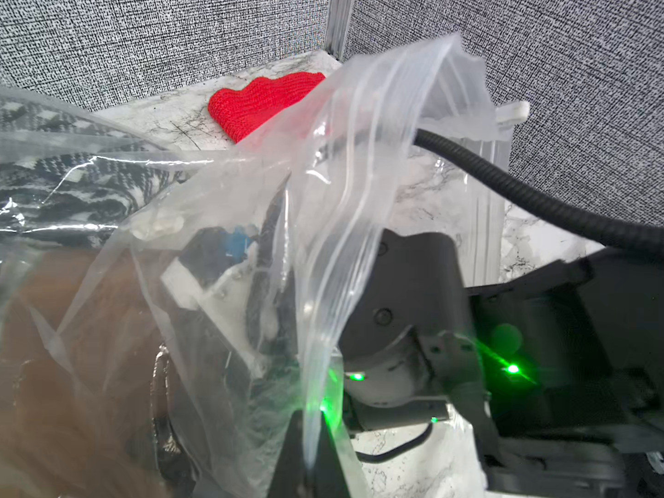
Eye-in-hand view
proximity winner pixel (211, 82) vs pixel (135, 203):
pixel (135, 203)
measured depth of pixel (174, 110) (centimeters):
45
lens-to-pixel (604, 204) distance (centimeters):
53
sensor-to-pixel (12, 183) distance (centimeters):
26
